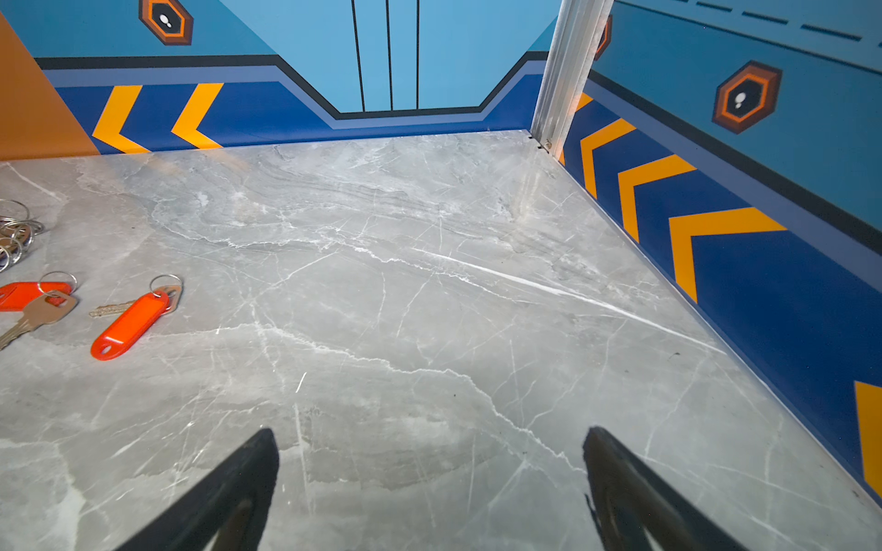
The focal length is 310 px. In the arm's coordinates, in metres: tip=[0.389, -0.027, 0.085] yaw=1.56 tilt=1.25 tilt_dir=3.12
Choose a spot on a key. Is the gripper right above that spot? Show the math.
Key: pixel (172, 289)
Spot straight below the gripper: (422, 497)
Gap right in the picture ≈ -0.181 m
Gap up in the picture ≈ 0.117 m
Picture right, in the arm's axes = (cos(yaw), sin(yaw)) = (cos(1.56), sin(1.56)) = (0.011, 1.000)
Picture up, in the arm's axes = (-sin(yaw), cos(yaw)) = (-1.000, 0.011)
Move = gap right * picture right + gap up * picture up = -0.181 * (0.011, 1.000) + 0.117 * (-1.000, 0.011) = (-0.119, -0.180) m
New position = tip + move = (0.389, -0.027) + (-0.119, -0.180) = (0.270, -0.207) m
Length of the move = sqrt((-0.119)^2 + (-0.180)^2) = 0.216 m
Lined up (within 0.02 m)? 0.216 >= 0.02, so no
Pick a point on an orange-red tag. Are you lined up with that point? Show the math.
Orange-red tag: pixel (136, 320)
Spot straight below the gripper: (422, 497)
Gap right in the picture ≈ -0.187 m
Gap up in the picture ≈ 0.089 m
Picture right, in the arm's axes = (cos(yaw), sin(yaw)) = (cos(1.56), sin(1.56)) = (0.011, 1.000)
Picture up, in the arm's axes = (-sin(yaw), cos(yaw)) = (-1.000, 0.011)
Move = gap right * picture right + gap up * picture up = -0.187 * (0.011, 1.000) + 0.089 * (-1.000, 0.011) = (-0.091, -0.186) m
New position = tip + move = (0.389, -0.027) + (-0.091, -0.186) = (0.298, -0.213) m
Length of the move = sqrt((-0.091)^2 + (-0.186)^2) = 0.207 m
Lined up (within 0.02 m)? 0.207 >= 0.02, so no
